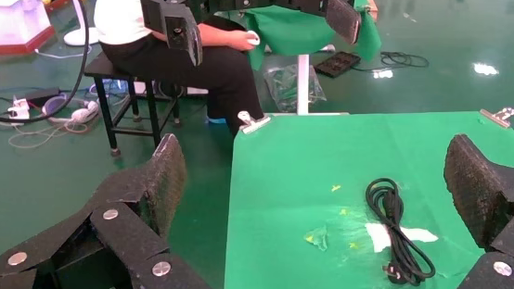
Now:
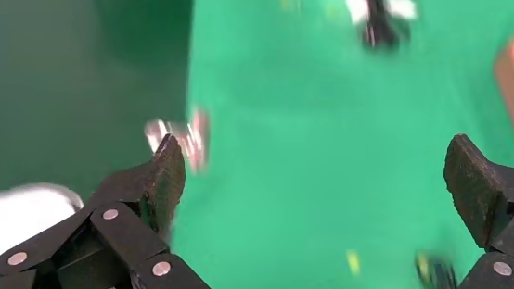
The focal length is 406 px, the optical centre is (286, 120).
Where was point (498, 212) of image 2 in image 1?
on the gripper
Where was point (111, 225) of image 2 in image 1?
on the gripper
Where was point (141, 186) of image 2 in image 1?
on the gripper
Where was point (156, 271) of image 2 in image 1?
on the gripper
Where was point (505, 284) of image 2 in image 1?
on the gripper
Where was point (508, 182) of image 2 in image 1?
on the gripper
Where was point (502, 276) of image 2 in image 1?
on the gripper
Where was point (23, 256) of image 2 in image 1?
on the gripper
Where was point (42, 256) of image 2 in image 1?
on the gripper
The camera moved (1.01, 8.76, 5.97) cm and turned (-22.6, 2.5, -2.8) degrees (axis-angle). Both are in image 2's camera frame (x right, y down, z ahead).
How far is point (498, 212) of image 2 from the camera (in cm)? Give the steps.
In image 1: it moves with the camera, so can't triangulate
Depth by eye: about 11.2 cm
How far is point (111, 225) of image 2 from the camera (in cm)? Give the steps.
In image 1: it moves with the camera, so can't triangulate
Depth by eye: about 9.3 cm
